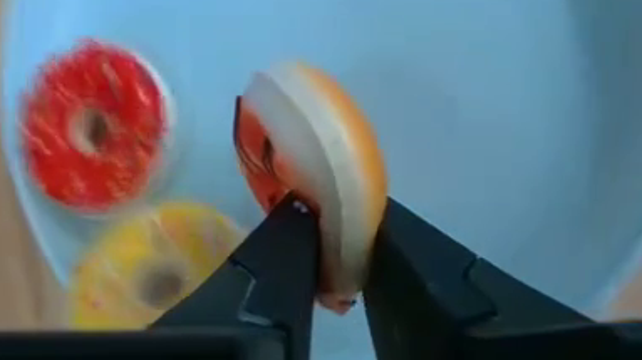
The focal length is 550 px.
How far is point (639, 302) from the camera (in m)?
0.120
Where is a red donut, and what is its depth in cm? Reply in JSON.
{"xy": [96, 124], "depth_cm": 15.4}
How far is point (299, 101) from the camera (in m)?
0.096
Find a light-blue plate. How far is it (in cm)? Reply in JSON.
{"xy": [548, 12], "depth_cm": 12.8}
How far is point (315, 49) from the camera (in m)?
0.149
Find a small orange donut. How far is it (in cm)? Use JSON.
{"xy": [322, 190], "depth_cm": 9.0}
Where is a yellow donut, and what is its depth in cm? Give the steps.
Pixel: (150, 267)
Edge pixels: (69, 322), (216, 210)
Span in the image = √((216 - 69)² + (322 - 210)²) = 185 px
Actual span ≈ 4.3 cm
Distance = focal length · actual span / span in the image = 550 · 4.3 / 185 = 12.8 cm
